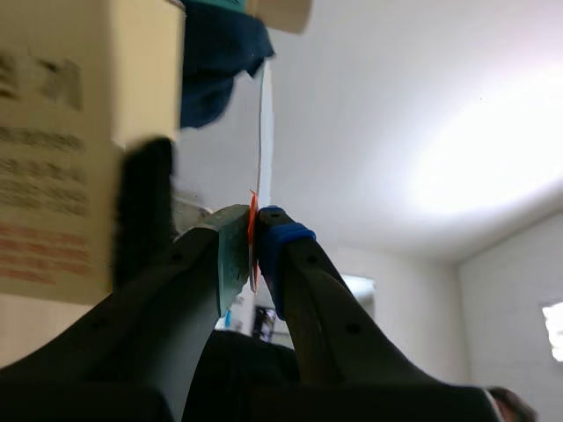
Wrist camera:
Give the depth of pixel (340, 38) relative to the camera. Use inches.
Pixel (340, 38) sits about 42.3 inches away.
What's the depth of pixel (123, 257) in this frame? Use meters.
0.184 meters or so.
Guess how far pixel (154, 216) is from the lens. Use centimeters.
21.0 centimeters, roughly.
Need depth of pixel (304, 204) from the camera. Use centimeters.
Around 206.0 centimeters.
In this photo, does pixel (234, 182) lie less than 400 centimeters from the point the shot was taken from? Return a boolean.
True
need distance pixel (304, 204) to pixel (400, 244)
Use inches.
~32.1 inches
